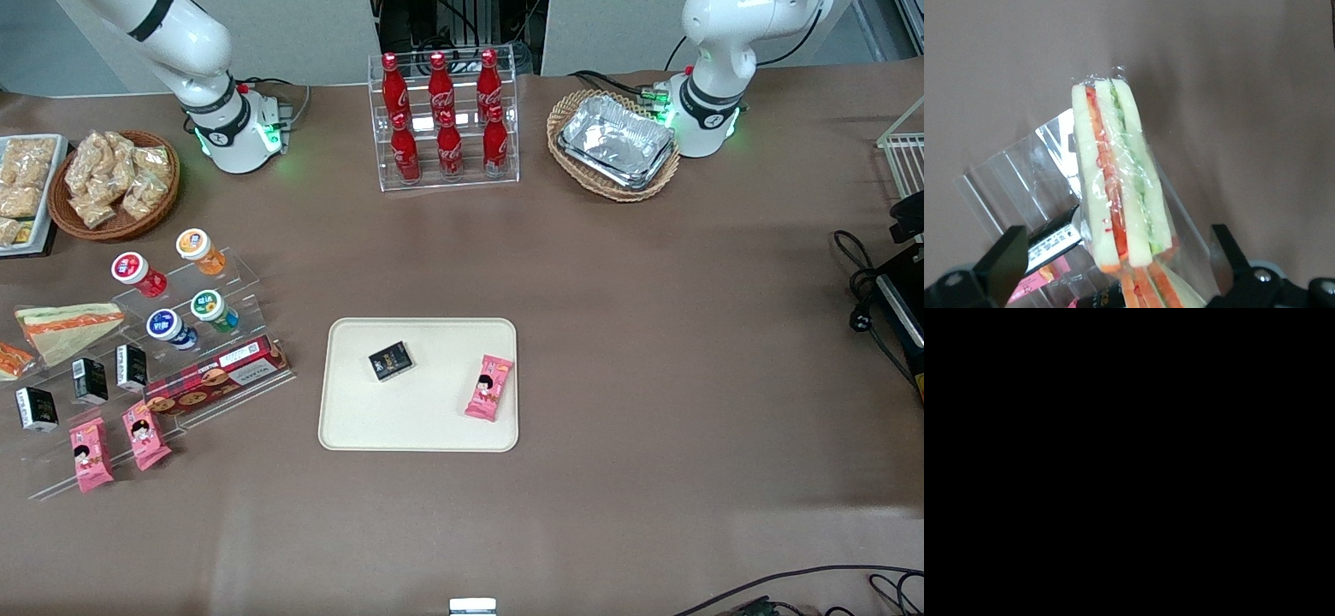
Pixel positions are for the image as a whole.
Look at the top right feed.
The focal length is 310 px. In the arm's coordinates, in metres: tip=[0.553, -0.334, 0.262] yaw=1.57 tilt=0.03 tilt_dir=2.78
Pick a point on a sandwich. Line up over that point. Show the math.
Sandwich: at (1115, 177)
Going straight down, the gripper lands at: (1124, 204)
Offset right in the picture ≈ -0.006 m
Offset up in the picture ≈ 0.013 m
Picture right, in the arm's axes = (cos(yaw), sin(yaw)) = (cos(1.57), sin(1.57)) = (0.001, 1.000)
Picture up, in the arm's axes = (-sin(yaw), cos(yaw)) = (-1.000, 0.001)
Move = offset right · picture right + offset up · picture up = -0.006 · (0.001, 1.000) + 0.013 · (-1.000, 0.001) = (-0.013, -0.006) m
Target = tip + move = (0.553, -0.334) + (-0.013, -0.006) = (0.540, -0.340) m
Distance to move = √((-0.013)² + (-0.006)²) = 0.014 m
Lined up already (within 0.02 m)? 0.014 < 0.02, so yes
